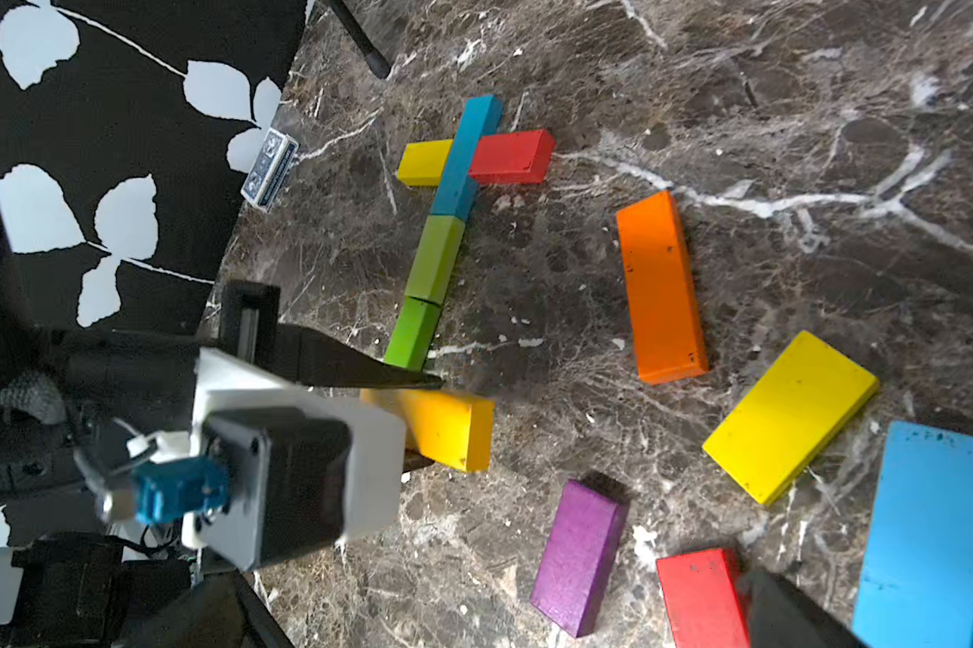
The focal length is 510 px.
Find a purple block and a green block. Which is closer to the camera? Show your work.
Purple block: at (587, 528), depth ≈ 23.8 cm
Green block: at (441, 238), depth ≈ 36.9 cm
Compare the depths: 23.8 < 36.9
Answer: purple block
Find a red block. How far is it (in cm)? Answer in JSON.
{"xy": [512, 157], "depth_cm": 34.3}
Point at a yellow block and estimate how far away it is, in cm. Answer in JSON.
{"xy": [814, 386], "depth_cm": 19.4}
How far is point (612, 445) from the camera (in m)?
0.256
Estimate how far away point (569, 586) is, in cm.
23.5
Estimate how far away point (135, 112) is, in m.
0.652
